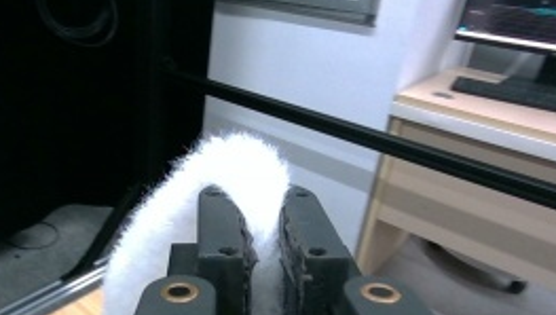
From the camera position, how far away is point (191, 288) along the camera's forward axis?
0.222 feet

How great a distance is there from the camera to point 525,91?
1451 millimetres

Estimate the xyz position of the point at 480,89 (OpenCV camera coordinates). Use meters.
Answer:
(0.572, -0.190, 1.419)

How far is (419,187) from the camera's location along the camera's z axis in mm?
1426

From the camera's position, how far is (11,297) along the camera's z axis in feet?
4.614

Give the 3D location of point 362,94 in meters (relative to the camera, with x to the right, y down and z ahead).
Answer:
(0.238, -0.181, 1.395)

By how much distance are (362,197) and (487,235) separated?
0.361 meters

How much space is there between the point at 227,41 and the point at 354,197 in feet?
2.228

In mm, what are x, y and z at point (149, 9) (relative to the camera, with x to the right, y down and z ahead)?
(-374, -427, 1319)

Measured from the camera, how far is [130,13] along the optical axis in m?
1.422

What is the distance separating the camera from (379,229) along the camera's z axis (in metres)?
1.618

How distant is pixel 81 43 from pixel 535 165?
1.338 meters

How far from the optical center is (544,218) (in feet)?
4.168

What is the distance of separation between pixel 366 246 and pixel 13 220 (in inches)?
50.29

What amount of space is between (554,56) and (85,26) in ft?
4.665

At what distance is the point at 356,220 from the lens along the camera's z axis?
155.2 centimetres

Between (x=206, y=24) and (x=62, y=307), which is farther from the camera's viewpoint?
(x=206, y=24)

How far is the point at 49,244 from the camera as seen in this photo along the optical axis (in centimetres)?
170.1

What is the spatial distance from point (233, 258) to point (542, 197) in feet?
3.278

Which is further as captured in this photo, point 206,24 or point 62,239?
point 62,239

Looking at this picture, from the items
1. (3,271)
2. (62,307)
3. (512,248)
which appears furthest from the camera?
(3,271)

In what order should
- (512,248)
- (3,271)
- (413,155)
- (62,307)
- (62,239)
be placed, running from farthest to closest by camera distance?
(62,239), (3,271), (512,248), (413,155), (62,307)

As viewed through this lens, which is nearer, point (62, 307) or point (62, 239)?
point (62, 307)
